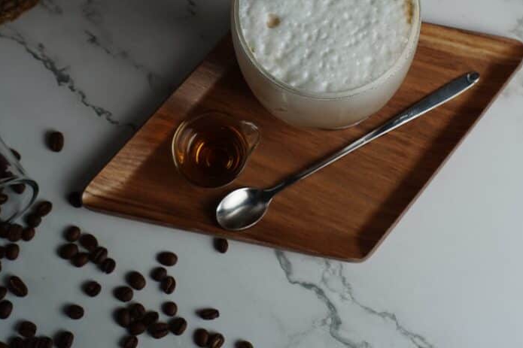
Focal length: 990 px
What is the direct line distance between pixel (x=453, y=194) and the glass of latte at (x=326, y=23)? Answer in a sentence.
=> A straight line from pixel (x=453, y=194) to the glass of latte at (x=326, y=23) would be 0.146 m long.
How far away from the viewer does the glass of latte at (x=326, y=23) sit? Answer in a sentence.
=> The glass of latte at (x=326, y=23) has a depth from the camera of 0.502 m.
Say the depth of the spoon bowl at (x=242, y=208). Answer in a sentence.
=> The spoon bowl at (x=242, y=208) appears at a camera distance of 0.563 m.
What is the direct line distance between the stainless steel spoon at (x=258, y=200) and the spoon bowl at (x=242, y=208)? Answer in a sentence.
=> The distance separating the stainless steel spoon at (x=258, y=200) and the spoon bowl at (x=242, y=208) is roughly 0.010 m.
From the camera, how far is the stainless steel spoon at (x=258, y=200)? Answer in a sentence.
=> The camera is separated from the stainless steel spoon at (x=258, y=200) by 0.564 m.
